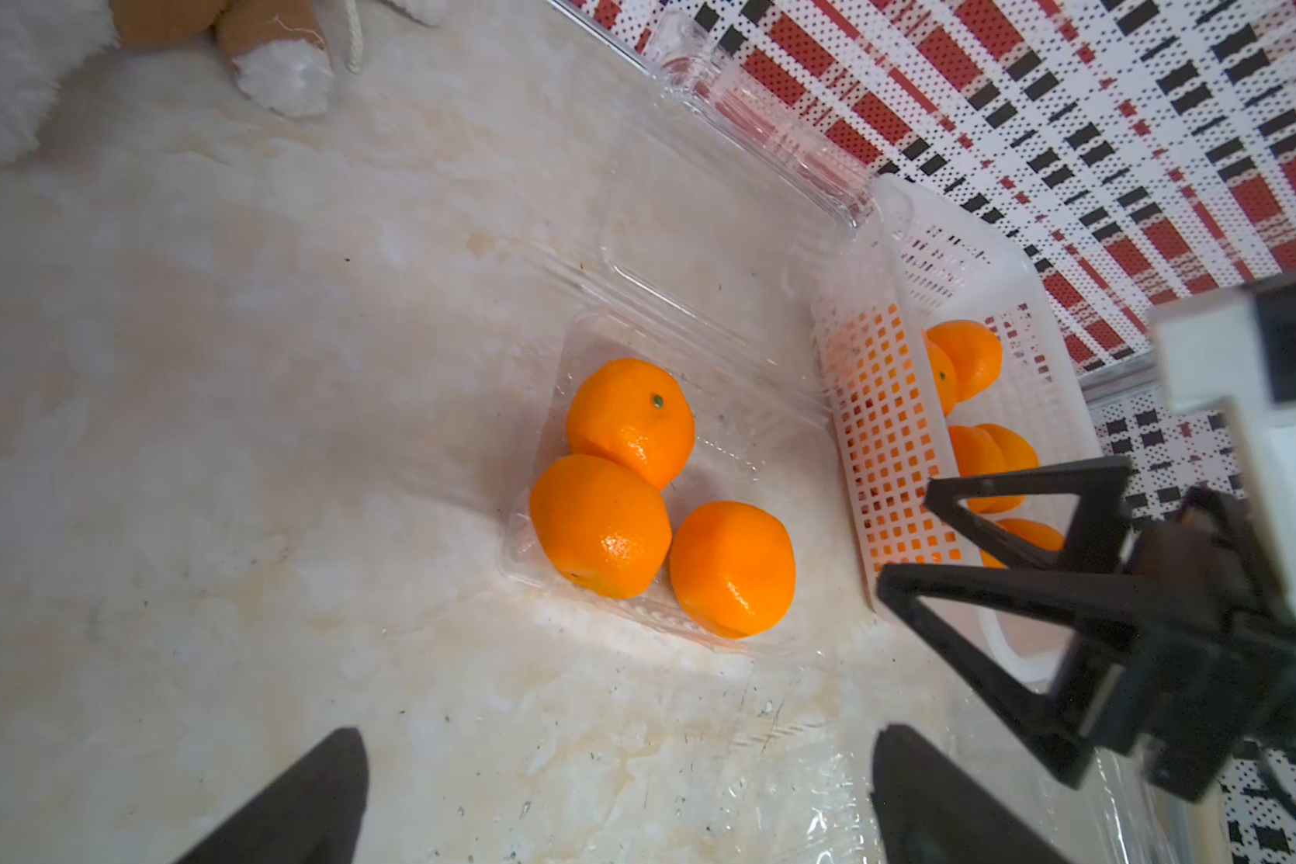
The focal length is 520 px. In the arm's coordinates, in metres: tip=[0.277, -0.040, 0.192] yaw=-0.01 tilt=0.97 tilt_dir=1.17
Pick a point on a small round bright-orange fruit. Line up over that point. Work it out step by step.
Small round bright-orange fruit: pixel (732, 560)
Where the gripper would land: (426, 720)
Error right in the picture ~ 0.140 m
Error up in the picture ~ 0.073 m
Picture right, in the arm's axes = (cos(yaw), sin(yaw)) = (cos(-0.01), sin(-0.01)) = (1.000, -0.010)
Picture up, in the arm's axes = (-sin(yaw), cos(yaw)) = (0.010, 1.000)
Move = error right * picture right + error up * picture up = 0.140 * (1.000, -0.010) + 0.073 * (0.010, 1.000) = (0.141, 0.072) m
New position = tip + move = (0.277, -0.040) + (0.141, 0.072) = (0.418, 0.032) m
Length of the move = sqrt(0.141**2 + 0.072**2) = 0.158 m
Already lined up (within 0.02 m)? 0.158 >= 0.02, so no
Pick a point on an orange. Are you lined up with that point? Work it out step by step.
Orange: pixel (597, 509)
Where the gripper would land: (426, 720)
Error right in the picture ~ 0.053 m
Error up in the picture ~ 0.086 m
Picture right, in the arm's axes = (cos(yaw), sin(yaw)) = (cos(-0.01), sin(-0.01)) = (1.000, -0.010)
Picture up, in the arm's axes = (-sin(yaw), cos(yaw)) = (0.010, 1.000)
Move = error right * picture right + error up * picture up = 0.053 * (1.000, -0.010) + 0.086 * (0.010, 1.000) = (0.054, 0.085) m
New position = tip + move = (0.277, -0.040) + (0.054, 0.085) = (0.331, 0.045) m
Length of the move = sqrt(0.054**2 + 0.085**2) = 0.101 m
Lined up (within 0.02 m)? 0.101 >= 0.02, so no
